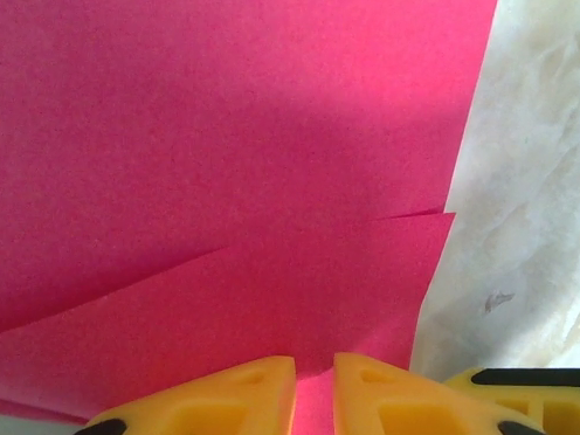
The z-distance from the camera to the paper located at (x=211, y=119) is 6.5 cm.
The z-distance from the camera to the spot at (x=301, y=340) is 9.0 cm.
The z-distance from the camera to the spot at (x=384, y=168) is 8.7 cm.
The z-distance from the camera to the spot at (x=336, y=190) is 8.2 cm.
